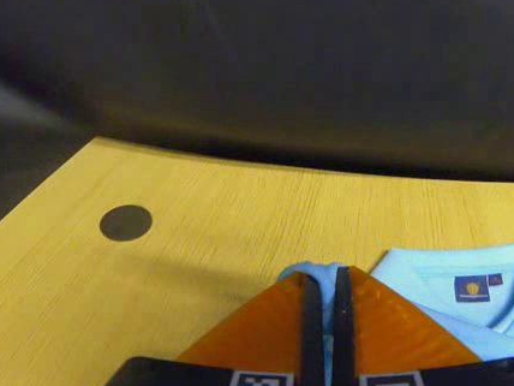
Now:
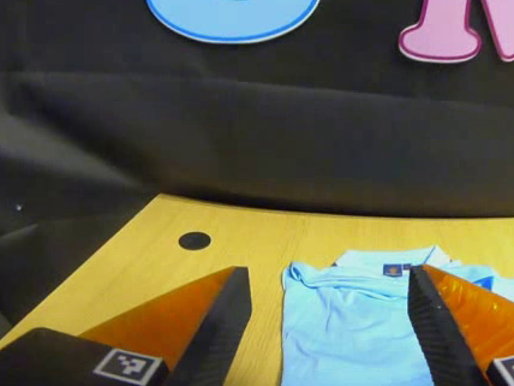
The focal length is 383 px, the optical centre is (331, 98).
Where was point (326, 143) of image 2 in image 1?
[358, 46]
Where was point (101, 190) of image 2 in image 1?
[16, 136]
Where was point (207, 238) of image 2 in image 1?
[146, 217]
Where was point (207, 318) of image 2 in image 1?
on the gripper
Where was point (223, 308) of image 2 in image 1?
on the gripper
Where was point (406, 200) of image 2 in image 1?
[485, 152]
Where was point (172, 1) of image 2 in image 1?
out of view
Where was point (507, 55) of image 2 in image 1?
out of view
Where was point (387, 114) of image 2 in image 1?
out of view
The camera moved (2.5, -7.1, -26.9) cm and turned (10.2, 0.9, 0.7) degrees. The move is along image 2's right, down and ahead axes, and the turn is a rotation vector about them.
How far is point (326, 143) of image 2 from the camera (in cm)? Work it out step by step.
In image 1: (358, 46)
Lens distortion: too large to triangulate
Depth by eye ≈ 58.1 cm
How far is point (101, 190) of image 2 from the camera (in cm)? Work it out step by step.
In image 1: (16, 136)
Lens distortion: too large to triangulate
Depth by eye ≈ 62.9 cm
